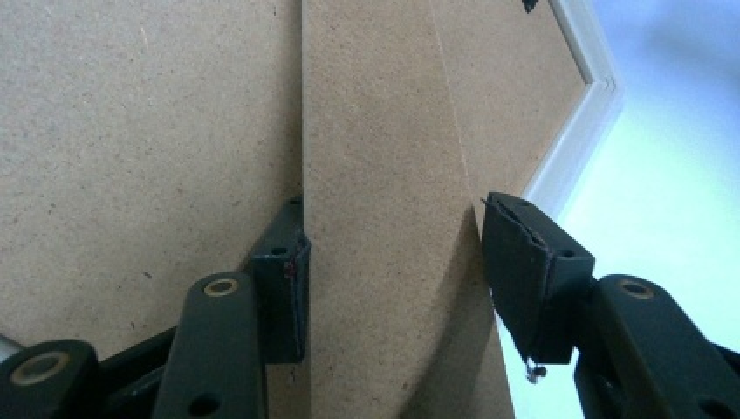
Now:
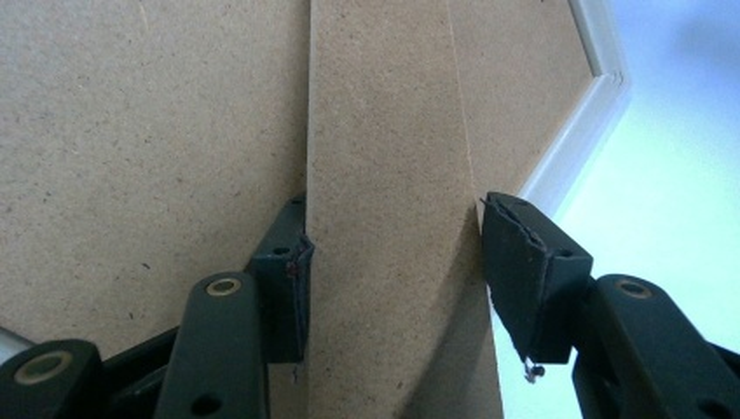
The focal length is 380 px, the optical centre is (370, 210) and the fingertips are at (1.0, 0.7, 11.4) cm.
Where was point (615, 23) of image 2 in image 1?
[601, 31]
